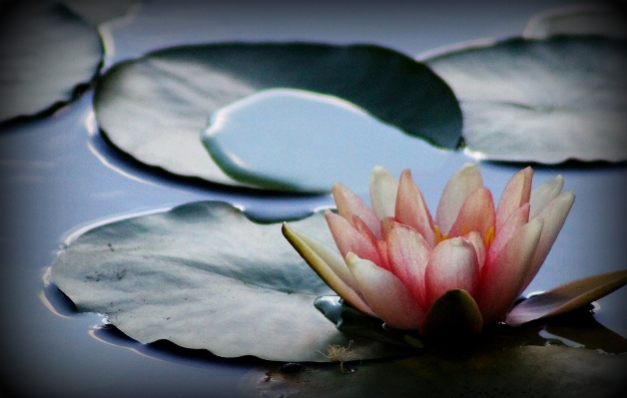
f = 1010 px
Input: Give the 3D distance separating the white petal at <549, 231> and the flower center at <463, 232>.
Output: 3 cm
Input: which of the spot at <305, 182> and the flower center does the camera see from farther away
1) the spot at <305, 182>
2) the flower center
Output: 1
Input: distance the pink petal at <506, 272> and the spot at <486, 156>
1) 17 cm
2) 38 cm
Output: 1
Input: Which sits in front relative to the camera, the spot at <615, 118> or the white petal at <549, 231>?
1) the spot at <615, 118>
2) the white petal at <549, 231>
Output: 2
